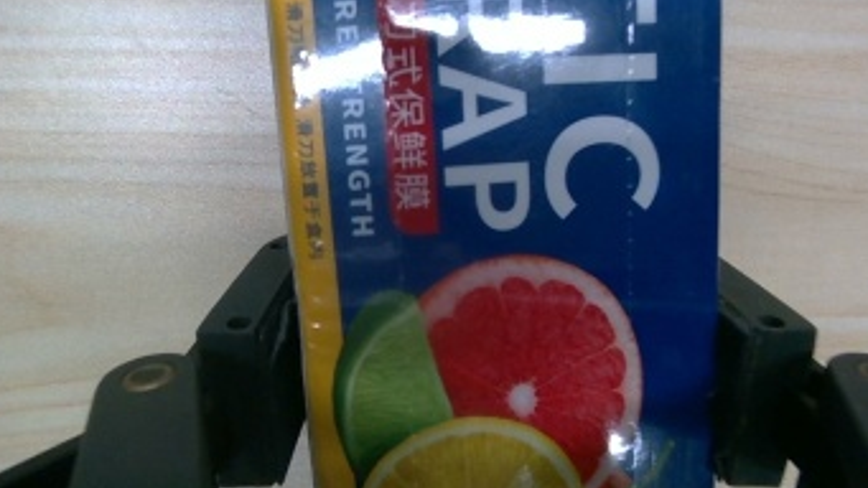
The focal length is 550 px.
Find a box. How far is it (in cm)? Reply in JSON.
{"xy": [495, 57], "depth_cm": 5.3}
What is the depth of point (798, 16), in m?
0.118
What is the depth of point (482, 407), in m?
0.058
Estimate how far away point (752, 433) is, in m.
0.066
